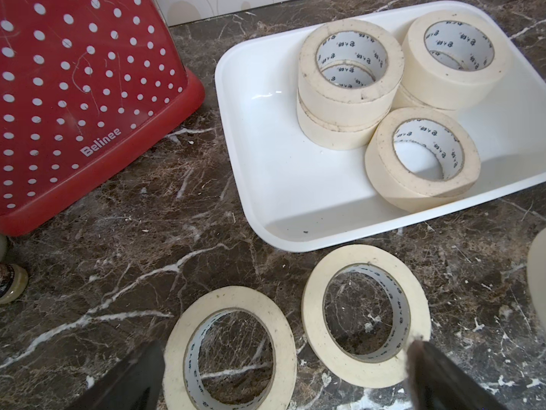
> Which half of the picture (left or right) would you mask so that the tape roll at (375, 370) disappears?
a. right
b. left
a
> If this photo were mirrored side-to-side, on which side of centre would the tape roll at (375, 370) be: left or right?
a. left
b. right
a
